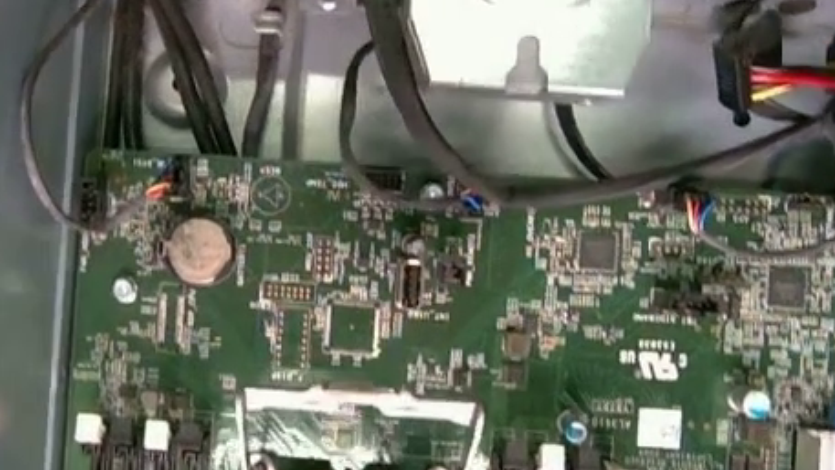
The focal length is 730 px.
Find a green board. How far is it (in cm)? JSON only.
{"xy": [592, 313], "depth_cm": 22.2}
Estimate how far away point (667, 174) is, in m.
0.212
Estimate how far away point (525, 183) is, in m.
0.223
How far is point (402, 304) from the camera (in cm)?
21.2
